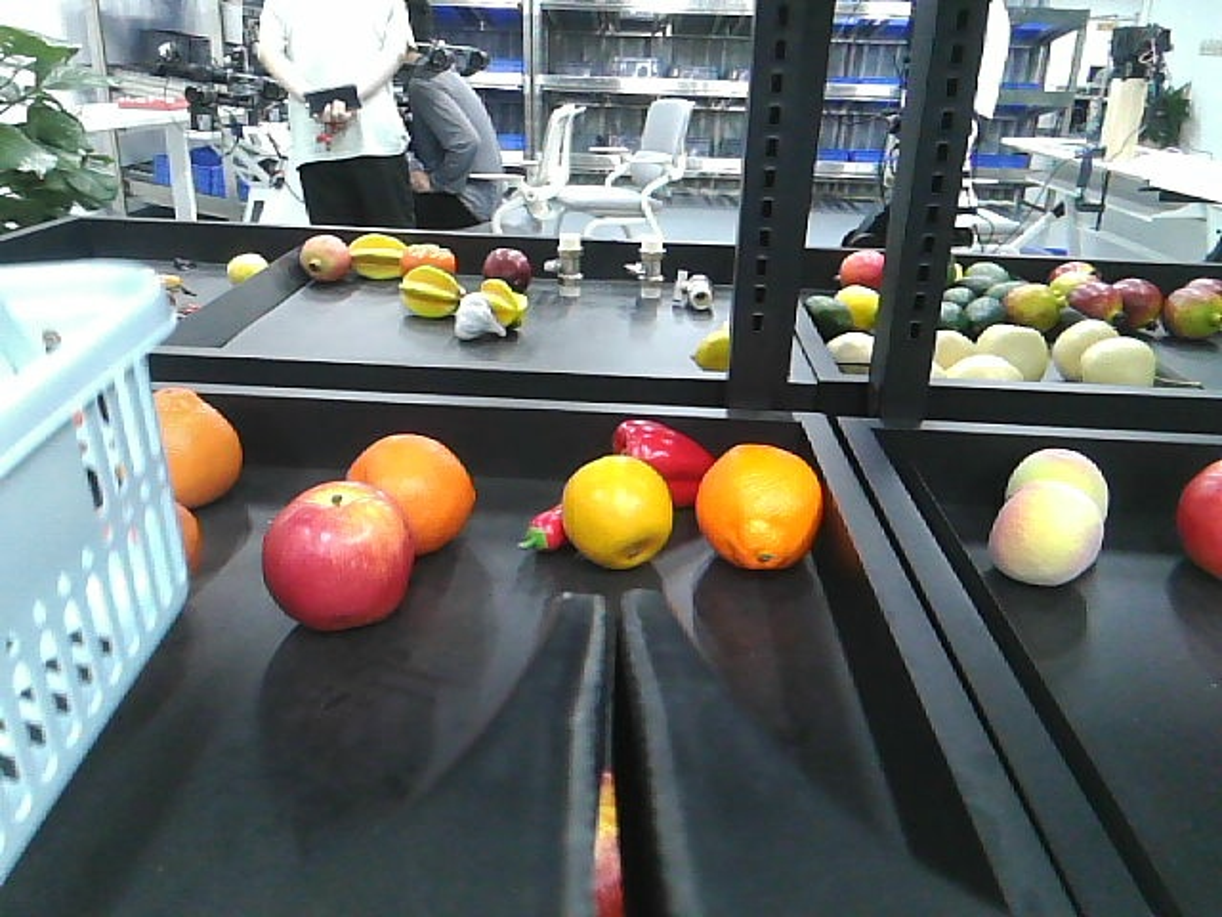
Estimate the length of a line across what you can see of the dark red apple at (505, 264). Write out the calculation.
Physical size ≈ 7.0 cm
Edge pixels: (488, 257), (530, 276)
Apparent size = √((530 - 488)² + (276 - 257)²) = 46 px
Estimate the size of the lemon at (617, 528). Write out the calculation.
Physical size ≈ 8.3 cm
Edge pixels: (617, 455), (617, 568)
Apparent size = 568 - 455 = 113 px
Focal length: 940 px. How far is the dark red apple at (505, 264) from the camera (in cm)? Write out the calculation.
Distance = focal length · physical size / apparent size = 940 · 7.0 / 46 = 143.0 cm
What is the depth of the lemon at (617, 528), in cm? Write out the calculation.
Distance = focal length · physical size / apparent size = 940 · 8.3 / 113 = 69.0 cm
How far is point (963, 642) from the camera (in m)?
0.517
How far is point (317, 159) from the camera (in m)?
2.947
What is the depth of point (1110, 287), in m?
1.378
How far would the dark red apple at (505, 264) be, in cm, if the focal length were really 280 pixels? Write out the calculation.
Distance = focal length · physical size / apparent size = 280 · 7.0 / 46 = 42.6 cm
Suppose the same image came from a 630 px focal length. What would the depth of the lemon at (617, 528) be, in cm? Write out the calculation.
Distance = focal length · physical size / apparent size = 630 · 8.3 / 113 = 46.3 cm
